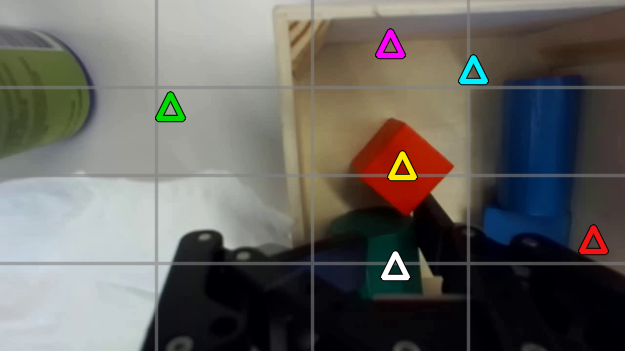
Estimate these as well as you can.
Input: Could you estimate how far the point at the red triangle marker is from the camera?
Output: about 6.6 in
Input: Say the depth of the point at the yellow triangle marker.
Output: about 6.0 in
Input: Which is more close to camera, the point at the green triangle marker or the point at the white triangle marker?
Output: the point at the white triangle marker
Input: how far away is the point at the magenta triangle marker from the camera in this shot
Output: about 6.7 in
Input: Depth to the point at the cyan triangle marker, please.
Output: about 7.0 in
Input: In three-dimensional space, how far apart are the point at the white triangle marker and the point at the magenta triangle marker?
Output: about 4.1 in
